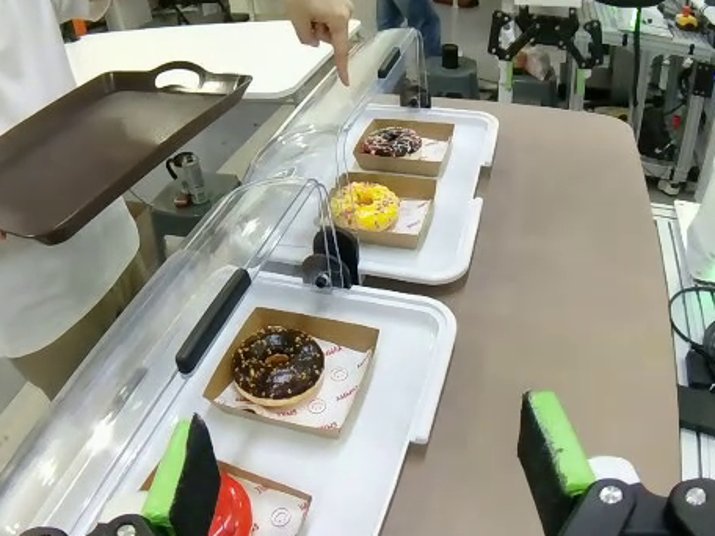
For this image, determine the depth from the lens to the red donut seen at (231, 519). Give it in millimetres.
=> 422 mm
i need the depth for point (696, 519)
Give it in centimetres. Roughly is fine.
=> 8 cm
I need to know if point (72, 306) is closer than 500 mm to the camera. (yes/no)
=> no
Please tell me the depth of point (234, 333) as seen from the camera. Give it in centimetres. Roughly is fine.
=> 62 cm
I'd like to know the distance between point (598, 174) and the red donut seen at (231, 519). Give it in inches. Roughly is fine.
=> 29 in
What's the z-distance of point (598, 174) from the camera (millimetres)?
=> 847 mm
